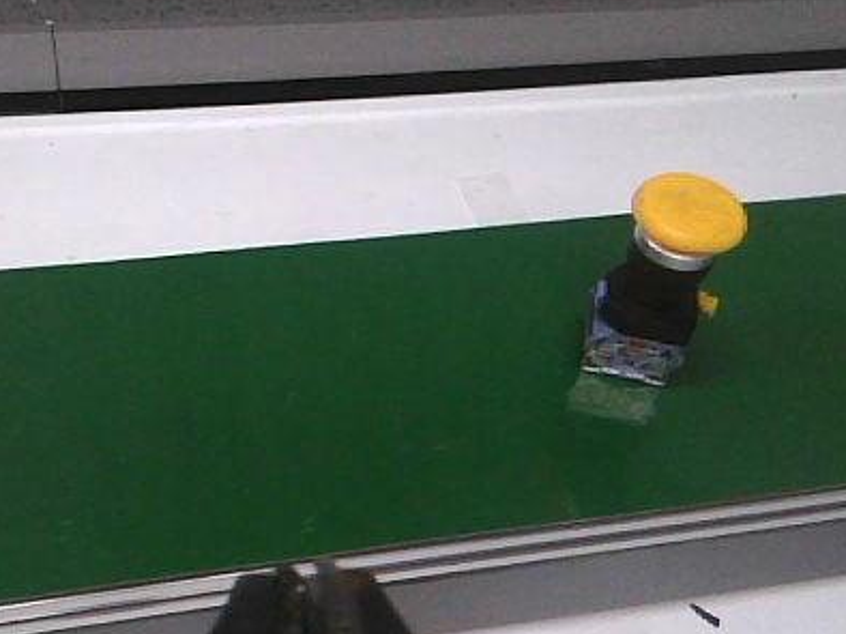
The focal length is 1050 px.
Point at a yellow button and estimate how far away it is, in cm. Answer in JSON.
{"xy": [690, 211], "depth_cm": 35.2}
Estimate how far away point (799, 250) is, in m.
0.446
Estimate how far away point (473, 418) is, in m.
0.382
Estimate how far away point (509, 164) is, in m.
0.586
